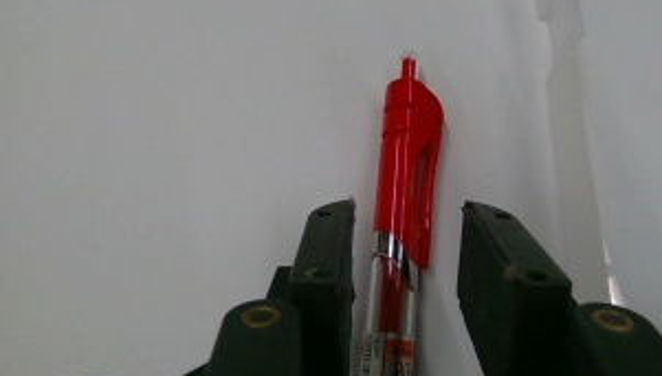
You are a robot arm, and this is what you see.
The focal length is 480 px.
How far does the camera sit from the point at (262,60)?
14.9 centimeters

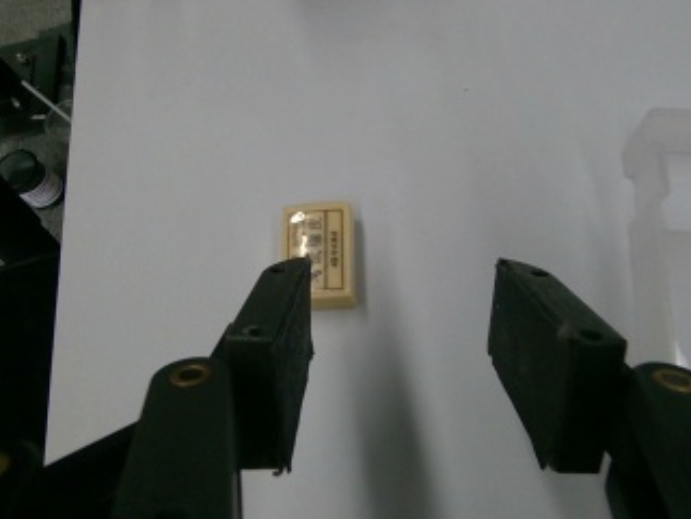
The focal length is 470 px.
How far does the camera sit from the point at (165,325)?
16.0 centimeters

